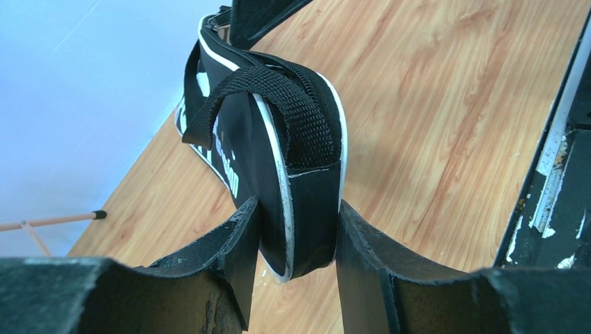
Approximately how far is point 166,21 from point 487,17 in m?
0.65

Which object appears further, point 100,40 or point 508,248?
point 100,40

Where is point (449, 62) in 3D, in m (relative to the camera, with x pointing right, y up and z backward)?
(0.190, 0.138, -0.384)

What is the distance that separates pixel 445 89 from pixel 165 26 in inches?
24.93

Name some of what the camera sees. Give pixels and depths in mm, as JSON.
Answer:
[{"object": "black webbing strap", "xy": [293, 104], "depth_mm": 101}, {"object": "bag", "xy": [306, 188], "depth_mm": 103}]

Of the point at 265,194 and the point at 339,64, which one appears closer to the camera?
the point at 265,194

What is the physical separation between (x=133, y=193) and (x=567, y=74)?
28.00 inches

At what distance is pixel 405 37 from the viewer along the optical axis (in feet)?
1.47

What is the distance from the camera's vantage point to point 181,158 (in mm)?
595

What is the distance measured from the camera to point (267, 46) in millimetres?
650

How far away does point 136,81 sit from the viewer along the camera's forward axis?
0.67 metres

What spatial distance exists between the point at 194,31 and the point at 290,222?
772 millimetres

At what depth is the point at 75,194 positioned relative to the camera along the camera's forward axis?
0.64 meters

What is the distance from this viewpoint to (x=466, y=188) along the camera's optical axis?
0.970ft

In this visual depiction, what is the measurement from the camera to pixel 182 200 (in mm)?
525

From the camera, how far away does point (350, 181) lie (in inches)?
14.49

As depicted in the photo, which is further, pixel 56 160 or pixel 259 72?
pixel 56 160

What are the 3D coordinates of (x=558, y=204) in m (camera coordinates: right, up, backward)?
(0.218, -0.030, -0.252)
